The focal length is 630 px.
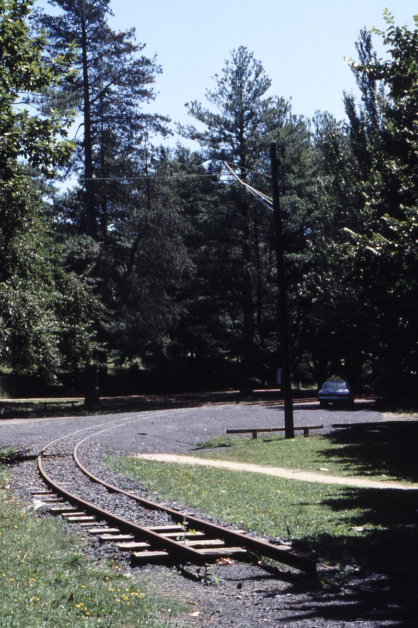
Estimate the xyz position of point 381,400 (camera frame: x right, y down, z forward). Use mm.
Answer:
(6372, 3181, 23156)

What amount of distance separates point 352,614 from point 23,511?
21.1 feet

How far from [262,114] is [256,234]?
9.36 metres

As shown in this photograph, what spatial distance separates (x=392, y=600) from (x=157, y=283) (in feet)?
121

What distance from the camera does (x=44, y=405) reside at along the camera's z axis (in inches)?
1567

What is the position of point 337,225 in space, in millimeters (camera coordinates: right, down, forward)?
(6664, -4596, 32469)

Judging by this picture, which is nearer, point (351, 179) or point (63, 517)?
point (63, 517)

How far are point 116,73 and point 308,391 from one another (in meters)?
34.4

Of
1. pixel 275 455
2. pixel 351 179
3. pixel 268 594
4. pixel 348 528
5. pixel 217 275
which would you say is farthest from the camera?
pixel 217 275

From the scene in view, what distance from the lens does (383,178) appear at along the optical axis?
18609 millimetres

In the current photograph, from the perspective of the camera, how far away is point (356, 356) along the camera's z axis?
47375 millimetres

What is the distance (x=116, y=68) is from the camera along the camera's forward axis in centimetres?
4047

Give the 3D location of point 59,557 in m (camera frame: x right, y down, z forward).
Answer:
(-1.70, 2.76, 7.11)

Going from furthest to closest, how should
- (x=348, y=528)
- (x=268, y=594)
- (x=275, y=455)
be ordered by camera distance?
(x=275, y=455) → (x=348, y=528) → (x=268, y=594)

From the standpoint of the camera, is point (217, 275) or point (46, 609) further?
point (217, 275)

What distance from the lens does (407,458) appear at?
1708cm

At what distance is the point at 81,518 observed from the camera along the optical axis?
962 cm

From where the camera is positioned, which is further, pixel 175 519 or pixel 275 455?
pixel 275 455

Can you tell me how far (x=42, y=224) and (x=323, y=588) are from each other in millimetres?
18974

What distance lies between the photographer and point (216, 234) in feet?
156

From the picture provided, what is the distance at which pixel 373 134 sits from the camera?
29.3 m

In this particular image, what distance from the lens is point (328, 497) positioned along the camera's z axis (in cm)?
1112

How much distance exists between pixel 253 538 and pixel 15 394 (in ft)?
152
